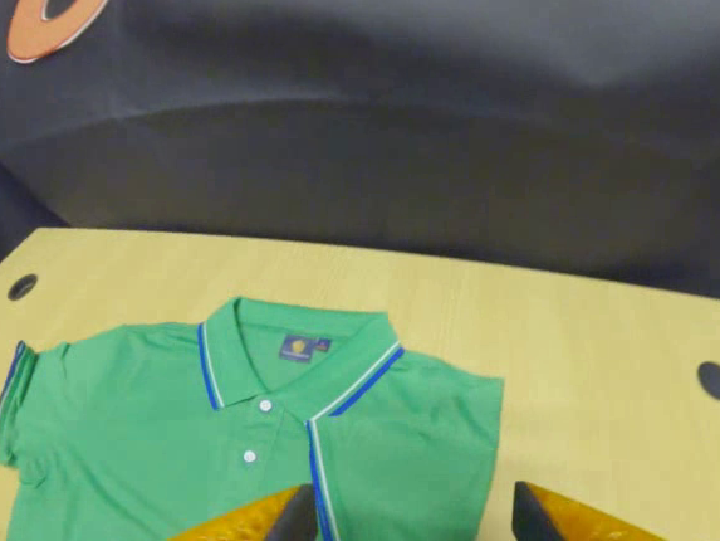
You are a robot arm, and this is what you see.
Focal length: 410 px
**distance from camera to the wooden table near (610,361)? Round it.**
about 31 cm

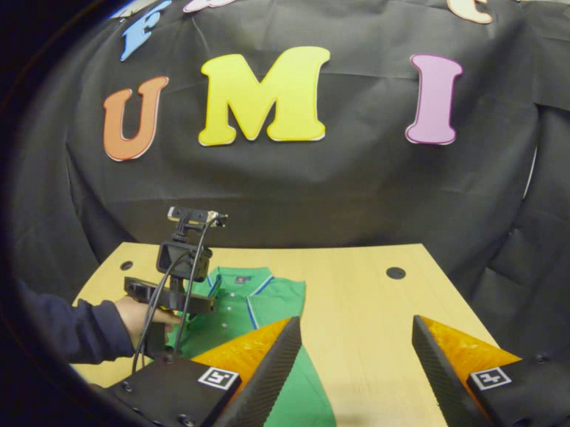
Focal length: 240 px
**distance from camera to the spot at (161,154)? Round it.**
about 63 cm

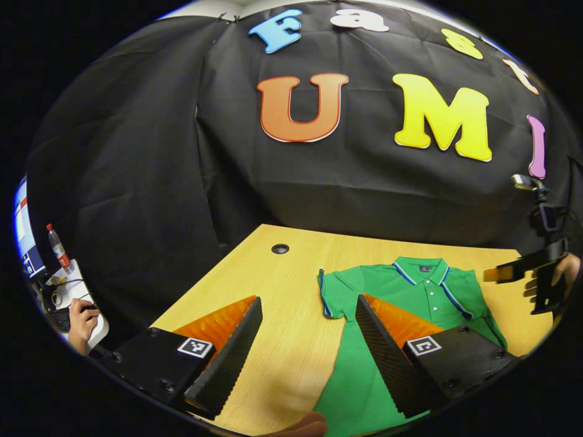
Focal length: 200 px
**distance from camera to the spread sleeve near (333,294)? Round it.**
about 38 cm

